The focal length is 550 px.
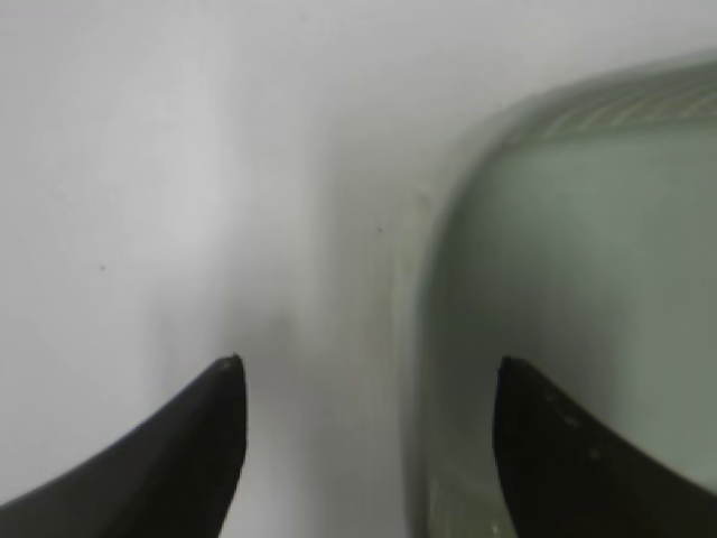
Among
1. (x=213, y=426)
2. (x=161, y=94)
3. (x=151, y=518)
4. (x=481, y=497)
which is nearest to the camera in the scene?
(x=151, y=518)

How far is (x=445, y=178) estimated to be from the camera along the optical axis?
18.2 cm

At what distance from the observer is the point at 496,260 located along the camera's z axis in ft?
0.635

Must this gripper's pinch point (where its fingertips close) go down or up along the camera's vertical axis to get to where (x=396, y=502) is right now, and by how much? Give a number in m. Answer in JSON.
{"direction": "down", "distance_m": 0.060}

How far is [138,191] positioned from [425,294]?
0.102m

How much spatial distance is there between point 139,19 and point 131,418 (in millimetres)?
131

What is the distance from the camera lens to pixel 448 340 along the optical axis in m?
0.197

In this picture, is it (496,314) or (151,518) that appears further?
(496,314)

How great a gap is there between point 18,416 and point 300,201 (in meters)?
0.123

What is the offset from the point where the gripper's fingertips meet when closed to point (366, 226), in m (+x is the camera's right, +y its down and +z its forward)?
(0.000, -0.043, 0.067)

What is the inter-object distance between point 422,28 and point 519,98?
1.48 inches

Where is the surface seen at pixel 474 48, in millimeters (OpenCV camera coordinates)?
(36, -63, 173)

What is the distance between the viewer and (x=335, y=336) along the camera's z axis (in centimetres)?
19.4

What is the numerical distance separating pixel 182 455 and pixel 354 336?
0.114 meters

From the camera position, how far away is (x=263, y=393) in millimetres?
196

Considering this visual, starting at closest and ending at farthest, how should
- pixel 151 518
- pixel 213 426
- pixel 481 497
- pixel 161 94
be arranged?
pixel 151 518
pixel 213 426
pixel 161 94
pixel 481 497

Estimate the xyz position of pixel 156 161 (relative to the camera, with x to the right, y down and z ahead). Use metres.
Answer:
(-0.065, -0.029, 0.178)

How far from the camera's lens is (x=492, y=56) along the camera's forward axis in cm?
17.4

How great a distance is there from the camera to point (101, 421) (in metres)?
0.193

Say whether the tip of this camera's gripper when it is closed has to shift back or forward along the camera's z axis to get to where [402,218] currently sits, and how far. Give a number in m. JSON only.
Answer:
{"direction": "forward", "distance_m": 0.065}

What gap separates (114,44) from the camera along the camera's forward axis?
16.8 cm

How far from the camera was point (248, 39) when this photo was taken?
17.2cm

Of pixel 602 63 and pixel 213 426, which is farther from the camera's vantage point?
pixel 602 63

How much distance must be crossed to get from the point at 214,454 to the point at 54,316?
116mm

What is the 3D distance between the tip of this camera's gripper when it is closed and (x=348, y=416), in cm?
8.5

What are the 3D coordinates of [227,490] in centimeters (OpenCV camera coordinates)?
(-2.5, 4.6, 10.7)

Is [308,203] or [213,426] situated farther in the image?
[308,203]
